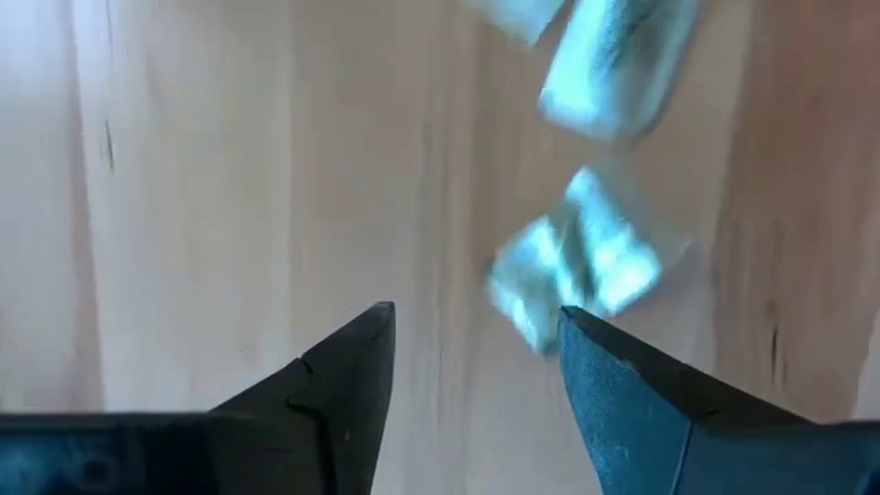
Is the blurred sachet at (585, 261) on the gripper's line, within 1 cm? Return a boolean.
False
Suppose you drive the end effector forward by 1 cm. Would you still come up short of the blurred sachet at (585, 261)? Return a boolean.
True
